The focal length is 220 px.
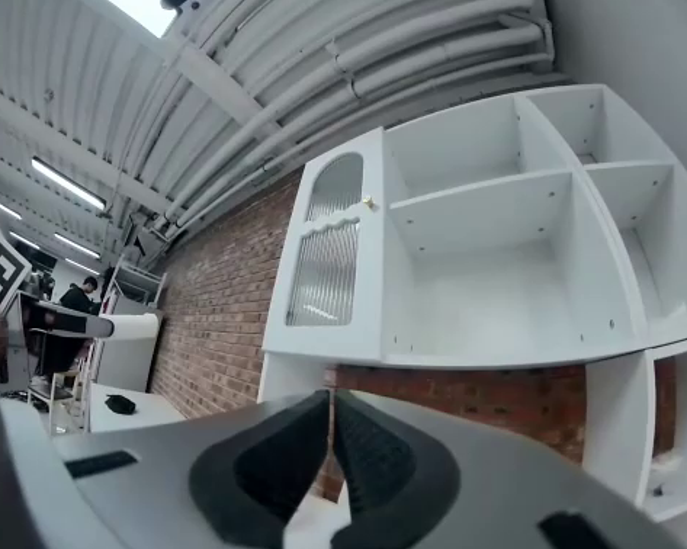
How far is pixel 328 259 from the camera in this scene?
19.95 inches

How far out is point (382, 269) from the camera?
1.339ft

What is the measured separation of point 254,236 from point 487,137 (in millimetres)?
1422

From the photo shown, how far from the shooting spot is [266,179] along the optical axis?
1758mm

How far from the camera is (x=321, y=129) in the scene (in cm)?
127.9

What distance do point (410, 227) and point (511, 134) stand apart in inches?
18.88

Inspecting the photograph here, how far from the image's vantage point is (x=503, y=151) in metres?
0.587

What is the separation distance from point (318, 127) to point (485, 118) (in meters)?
1.069

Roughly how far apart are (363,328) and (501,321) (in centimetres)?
37.5

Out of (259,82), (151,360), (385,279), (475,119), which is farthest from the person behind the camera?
(151,360)

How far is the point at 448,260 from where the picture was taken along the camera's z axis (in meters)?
0.614

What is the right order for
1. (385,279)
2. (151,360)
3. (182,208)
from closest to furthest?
1. (385,279)
2. (151,360)
3. (182,208)

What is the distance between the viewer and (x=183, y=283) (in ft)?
6.652

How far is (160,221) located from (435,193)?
3.321 meters

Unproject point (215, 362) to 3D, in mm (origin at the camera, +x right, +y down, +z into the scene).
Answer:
(-770, 532, 1153)

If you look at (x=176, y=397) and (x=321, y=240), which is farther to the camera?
(x=176, y=397)

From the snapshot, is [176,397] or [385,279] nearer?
[385,279]

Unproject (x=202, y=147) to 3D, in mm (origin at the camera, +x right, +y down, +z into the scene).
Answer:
(-1381, -1278, 1775)

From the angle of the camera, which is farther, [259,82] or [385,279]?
[259,82]

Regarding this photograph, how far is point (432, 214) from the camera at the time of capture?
47.9 cm

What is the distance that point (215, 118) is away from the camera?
1.510 m

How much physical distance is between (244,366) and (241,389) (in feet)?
0.385

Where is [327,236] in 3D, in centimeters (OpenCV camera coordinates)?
(-3.9, -9.6, 54.1)
